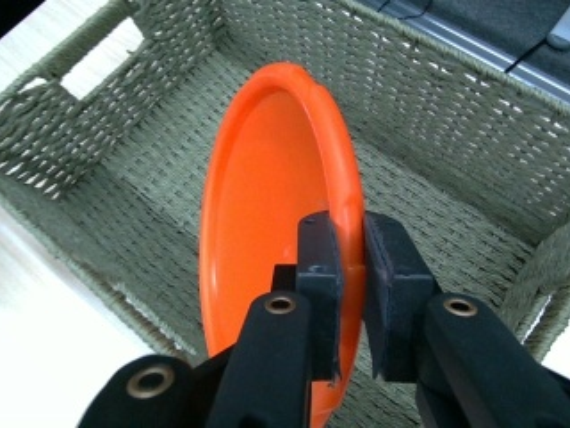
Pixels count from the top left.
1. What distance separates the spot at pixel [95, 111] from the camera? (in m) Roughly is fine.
About 0.35 m
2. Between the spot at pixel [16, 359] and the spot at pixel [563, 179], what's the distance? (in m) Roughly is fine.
About 0.47 m
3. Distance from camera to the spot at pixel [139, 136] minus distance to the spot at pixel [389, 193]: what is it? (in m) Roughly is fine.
About 0.05 m
